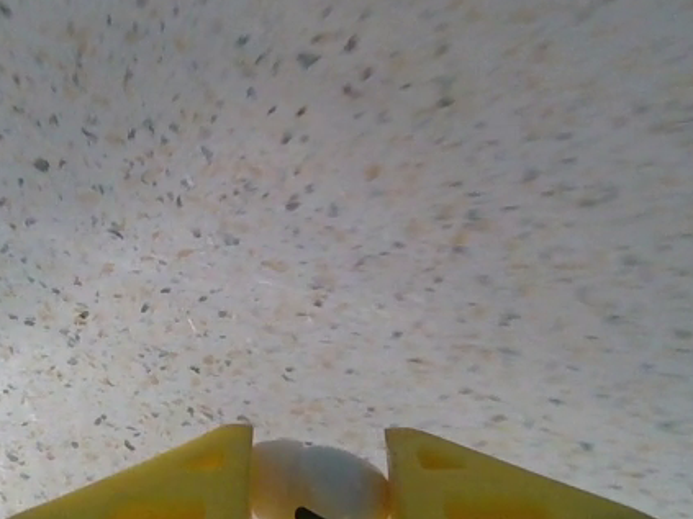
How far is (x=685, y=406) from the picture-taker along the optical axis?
173 millimetres

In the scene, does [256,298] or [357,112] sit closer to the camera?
[357,112]

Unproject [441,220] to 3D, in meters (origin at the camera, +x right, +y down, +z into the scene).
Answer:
(0.022, -0.010, 0.154)

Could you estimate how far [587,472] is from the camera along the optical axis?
0.602 ft

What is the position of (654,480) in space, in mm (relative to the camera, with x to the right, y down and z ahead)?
(85, 61, 184)

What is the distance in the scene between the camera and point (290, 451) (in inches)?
3.50

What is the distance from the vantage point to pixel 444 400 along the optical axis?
17.6 cm

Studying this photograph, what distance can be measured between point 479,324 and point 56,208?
0.111 metres

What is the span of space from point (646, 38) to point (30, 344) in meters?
0.172

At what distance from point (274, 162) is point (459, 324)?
0.062 metres

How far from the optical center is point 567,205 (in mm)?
151

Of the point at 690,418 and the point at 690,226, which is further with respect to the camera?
the point at 690,418

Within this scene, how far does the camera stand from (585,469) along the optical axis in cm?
18.3

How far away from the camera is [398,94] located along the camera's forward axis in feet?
0.465

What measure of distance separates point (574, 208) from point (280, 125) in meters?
0.071

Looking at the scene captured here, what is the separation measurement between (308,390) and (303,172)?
62 mm

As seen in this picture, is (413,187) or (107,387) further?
(107,387)

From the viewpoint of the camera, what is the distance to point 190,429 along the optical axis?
18.5cm

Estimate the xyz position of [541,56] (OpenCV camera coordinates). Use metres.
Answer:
(0.042, -0.044, 0.137)

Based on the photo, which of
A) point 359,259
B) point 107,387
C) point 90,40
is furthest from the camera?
point 107,387

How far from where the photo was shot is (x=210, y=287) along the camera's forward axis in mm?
165

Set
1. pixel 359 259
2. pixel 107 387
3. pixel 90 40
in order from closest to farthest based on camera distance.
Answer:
1. pixel 90 40
2. pixel 359 259
3. pixel 107 387

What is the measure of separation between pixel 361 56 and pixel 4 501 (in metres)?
0.178
